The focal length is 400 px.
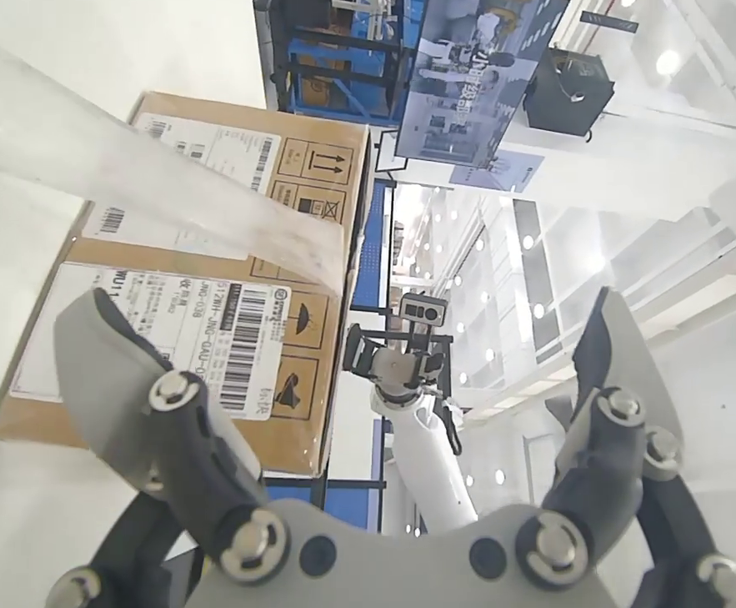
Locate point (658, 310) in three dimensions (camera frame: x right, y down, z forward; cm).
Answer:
(365.5, 10.0, 465.8)

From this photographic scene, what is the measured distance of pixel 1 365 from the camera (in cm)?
20.5

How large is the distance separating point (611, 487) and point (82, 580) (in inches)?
3.69

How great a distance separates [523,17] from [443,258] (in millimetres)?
3283

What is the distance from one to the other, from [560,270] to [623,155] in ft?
5.502

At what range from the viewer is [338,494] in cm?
301.7

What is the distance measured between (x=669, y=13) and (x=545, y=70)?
6.253ft

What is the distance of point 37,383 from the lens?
20.8 cm

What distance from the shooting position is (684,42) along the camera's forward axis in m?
3.607

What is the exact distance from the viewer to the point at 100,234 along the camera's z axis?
239 mm

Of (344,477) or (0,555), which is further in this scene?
(344,477)

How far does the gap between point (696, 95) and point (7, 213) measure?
5553 mm

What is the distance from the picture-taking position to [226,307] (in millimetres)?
232

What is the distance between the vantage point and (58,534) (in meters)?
0.262

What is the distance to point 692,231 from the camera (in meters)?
4.537

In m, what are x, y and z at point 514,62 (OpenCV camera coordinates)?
(0.953, -1.582, 2.403)

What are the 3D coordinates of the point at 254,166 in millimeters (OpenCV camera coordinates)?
(-76, -92, 269)

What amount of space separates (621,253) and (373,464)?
13.450 feet

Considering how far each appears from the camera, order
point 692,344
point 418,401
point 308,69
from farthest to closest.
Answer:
point 692,344
point 308,69
point 418,401

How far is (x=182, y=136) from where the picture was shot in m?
0.273

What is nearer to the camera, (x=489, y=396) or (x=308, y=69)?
(x=308, y=69)

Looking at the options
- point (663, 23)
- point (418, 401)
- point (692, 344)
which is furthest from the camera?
point (692, 344)
